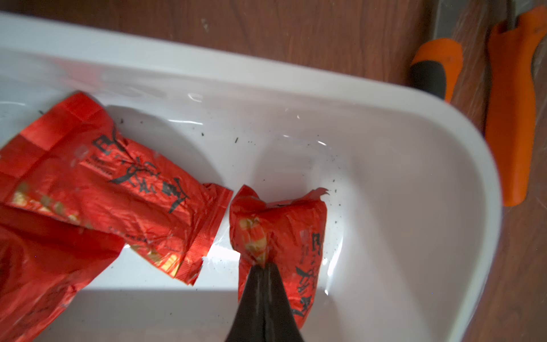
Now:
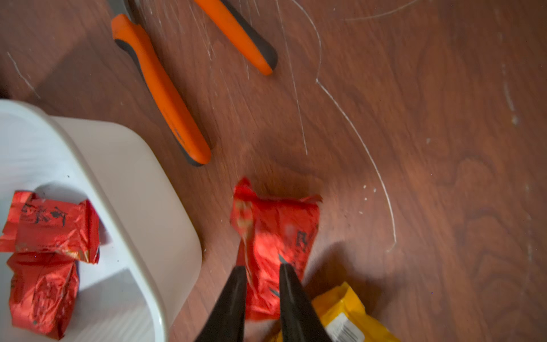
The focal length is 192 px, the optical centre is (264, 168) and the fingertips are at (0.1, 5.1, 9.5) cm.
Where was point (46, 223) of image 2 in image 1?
[141, 195]
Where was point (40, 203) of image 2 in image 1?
[150, 157]
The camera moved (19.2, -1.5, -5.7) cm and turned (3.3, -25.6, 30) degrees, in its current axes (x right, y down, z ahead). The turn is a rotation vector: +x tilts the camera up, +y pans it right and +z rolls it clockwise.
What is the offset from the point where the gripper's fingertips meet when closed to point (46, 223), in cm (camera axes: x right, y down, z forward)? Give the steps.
Match in image 1: (141, 195)
Lens distortion: small
Without the rotation = (141, 195) rotated by (-3.3, 25.6, -30) degrees = (264, 232)
Shift in x = 264 - 46 = 218 px
Pixels from centre = 264 - 264 = 0 px
Depth = (focal length * move right - pixels from centre * move ahead) / shift = (192 * 19.2 - 0 * (-5.7)) / 218 = (3686.4 - 0) / 218 = 3686.4 / 218 = 16.9 cm
Right of the camera: about -19.3 cm
Down from the camera: about 4.6 cm
From the fingertips = (right, down, depth) - fingertips = (-19.3, 4.6, 16.9) - (0.1, 5.1, 9.5) = (-19.4, -0.5, 7.4) cm
Would the fingertips close on that exact spot? no
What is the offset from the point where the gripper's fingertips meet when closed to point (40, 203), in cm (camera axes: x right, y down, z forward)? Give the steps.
Match in image 1: (150, 157)
Lens distortion: small
Without the rotation = (150, 157) rotated by (-3.3, 25.6, -30) degrees = (254, 199)
Shift in x = 254 - 40 = 214 px
Pixels from centre = 254 - 264 = -10 px
Depth = (focal length * move right - pixels from centre * move ahead) / shift = (192 * 19.2 - (-10) * (-5.7)) / 214 = (3686.4 - 57) / 214 = 3629.4 / 214 = 17.0 cm
Right of the camera: about -19.9 cm
Down from the camera: about 2.9 cm
From the fingertips = (right, down, depth) - fingertips = (-19.9, 2.9, 17.0) - (0.1, 5.1, 9.5) = (-20.0, -2.2, 7.5) cm
Would the fingertips close on that exact spot? no
